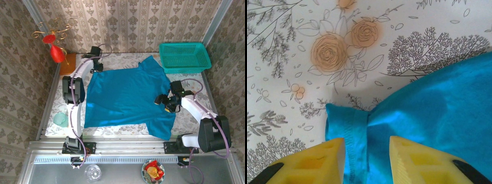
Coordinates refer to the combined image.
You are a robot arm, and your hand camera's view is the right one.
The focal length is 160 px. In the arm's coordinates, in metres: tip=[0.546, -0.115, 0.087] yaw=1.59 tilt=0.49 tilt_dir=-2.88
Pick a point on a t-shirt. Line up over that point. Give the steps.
T-shirt: at (427, 99)
Where the gripper would land: (373, 128)
Error right in the picture ≈ 0.047 m
Error up in the picture ≈ 0.024 m
Picture right, in the arm's axes = (cos(yaw), sin(yaw)) = (cos(1.59), sin(1.59)) = (-0.019, 1.000)
Picture up, in the arm's axes = (-sin(yaw), cos(yaw)) = (-1.000, -0.019)
Move = error right * picture right + error up * picture up = 0.047 * (-0.019, 1.000) + 0.024 * (-1.000, -0.019) = (-0.025, 0.047) m
Goal = tip + move = (0.546, -0.115) + (-0.025, 0.047) = (0.521, -0.068) m
Length of the move = sqrt((-0.025)^2 + 0.047^2) = 0.053 m
Lined up before the move (within 0.02 m)? 0.053 >= 0.02, so no
